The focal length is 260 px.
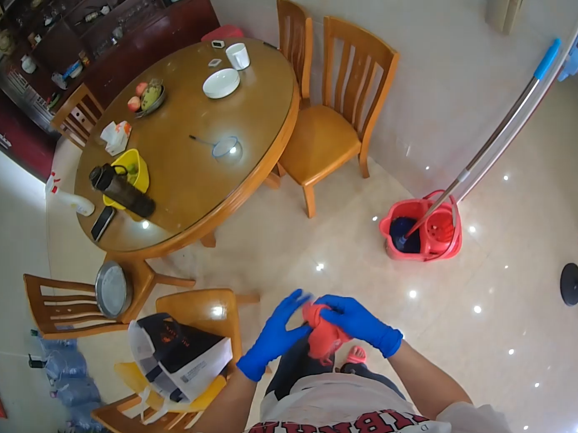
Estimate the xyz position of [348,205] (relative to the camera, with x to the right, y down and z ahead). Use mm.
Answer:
(359, -65, 1520)

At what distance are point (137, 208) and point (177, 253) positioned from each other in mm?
911

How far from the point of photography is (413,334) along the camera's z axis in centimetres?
122.0

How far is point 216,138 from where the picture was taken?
2.898ft

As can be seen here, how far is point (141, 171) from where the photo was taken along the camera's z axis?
2.671 feet

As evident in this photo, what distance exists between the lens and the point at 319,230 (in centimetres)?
146.7

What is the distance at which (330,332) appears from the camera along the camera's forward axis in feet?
1.36

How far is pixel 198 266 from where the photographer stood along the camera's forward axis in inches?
62.58

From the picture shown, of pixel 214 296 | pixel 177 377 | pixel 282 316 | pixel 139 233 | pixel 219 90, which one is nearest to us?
pixel 282 316

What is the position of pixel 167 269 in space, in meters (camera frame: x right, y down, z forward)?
(-0.855, 0.365, 1.631)

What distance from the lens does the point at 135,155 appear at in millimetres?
822

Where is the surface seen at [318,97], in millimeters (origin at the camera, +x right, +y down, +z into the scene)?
(171, -730, 1452)

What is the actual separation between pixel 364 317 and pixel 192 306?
0.86 meters

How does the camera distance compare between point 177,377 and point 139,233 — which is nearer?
point 177,377

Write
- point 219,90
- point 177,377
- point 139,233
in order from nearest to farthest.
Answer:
1. point 177,377
2. point 139,233
3. point 219,90

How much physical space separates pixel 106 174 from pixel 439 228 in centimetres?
144.9

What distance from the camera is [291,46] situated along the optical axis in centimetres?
123.5

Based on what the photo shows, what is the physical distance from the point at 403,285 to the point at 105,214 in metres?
1.55

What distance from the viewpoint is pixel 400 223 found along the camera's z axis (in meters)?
1.24

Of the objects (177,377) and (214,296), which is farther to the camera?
(214,296)

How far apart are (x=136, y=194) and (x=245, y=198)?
1.245 feet

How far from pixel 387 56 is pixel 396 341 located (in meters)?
0.88

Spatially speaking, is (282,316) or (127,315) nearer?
(282,316)
